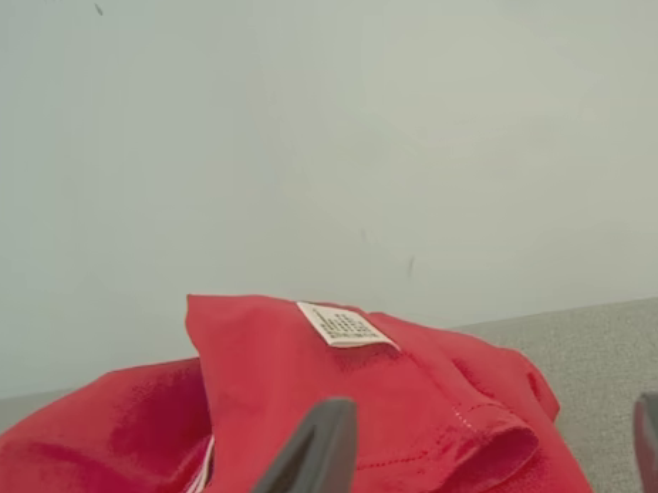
Q: Tell which is farther away: the spot at pixel (67,49) or the spot at pixel (587,44).
A: the spot at pixel (67,49)
B: the spot at pixel (587,44)
A: A
Q: Depth to the spot at pixel (20,104), please.
A: 28 inches
B: 41 inches
A: A
Q: Do you think the spot at pixel (537,47) or the spot at pixel (168,78) is closer to the camera?
A: the spot at pixel (537,47)
B: the spot at pixel (168,78)
A: A
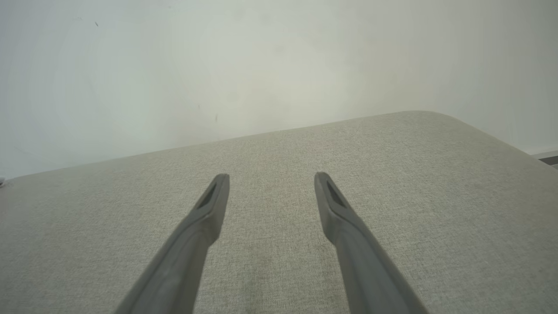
Q: Tell which is farther away: the spot at pixel (263,144) or the spot at pixel (174,300).
A: the spot at pixel (263,144)
B: the spot at pixel (174,300)
A: A
Q: Depth to the spot at pixel (218,272), please.
A: 12 inches
B: 7 inches
C: 4 inches
A: B
Q: Do you think the spot at pixel (508,70) or the spot at pixel (251,300) is closer to the camera?
A: the spot at pixel (251,300)
B: the spot at pixel (508,70)
A: A
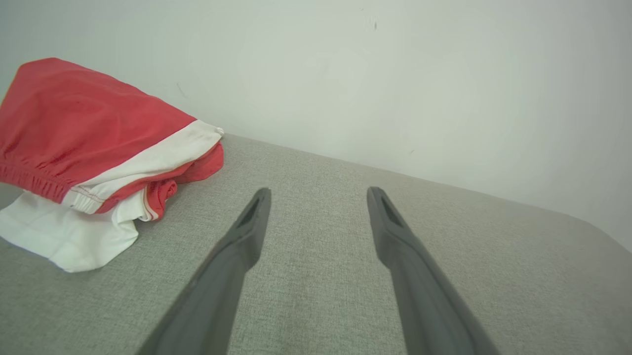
Q: Tell which is farther away: the spot at pixel (533,264) or the spot at pixel (342,114).
A: the spot at pixel (342,114)
B: the spot at pixel (533,264)
A: A
Q: Depth to the spot at pixel (328,258), please.
A: 10 inches
B: 14 inches
A: A
Q: Do you think the spot at pixel (442,192) or the spot at pixel (540,62) is closer to the camera?
A: the spot at pixel (540,62)
B: the spot at pixel (442,192)
A: B
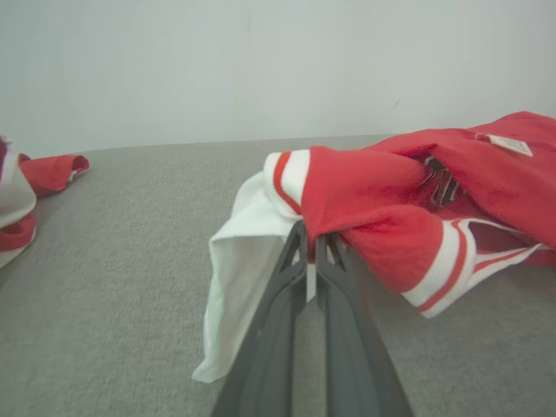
Q: Tell which is farther away: the spot at pixel (24,366) or the spot at pixel (152,125).
A: the spot at pixel (152,125)
B: the spot at pixel (24,366)
A: A
Q: Depth to the spot at pixel (29,63), please.
A: 32 inches
B: 19 inches
C: 55 inches
A: B
Q: Do you think the spot at pixel (116,199) or the spot at pixel (100,171) is closer to the camera?
A: the spot at pixel (116,199)
B: the spot at pixel (100,171)
A: A
